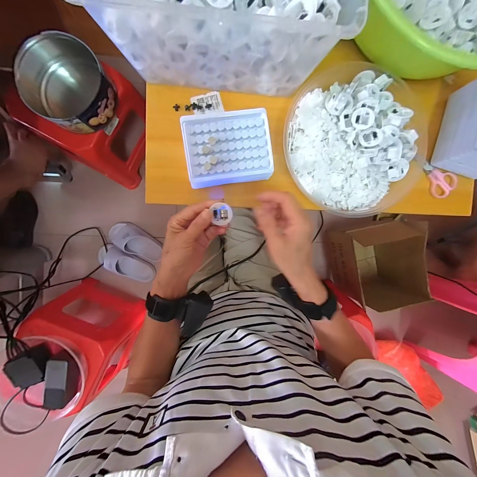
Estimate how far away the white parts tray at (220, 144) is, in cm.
32.3
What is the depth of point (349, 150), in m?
0.30
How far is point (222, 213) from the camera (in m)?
0.28
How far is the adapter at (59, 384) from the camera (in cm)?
52.9
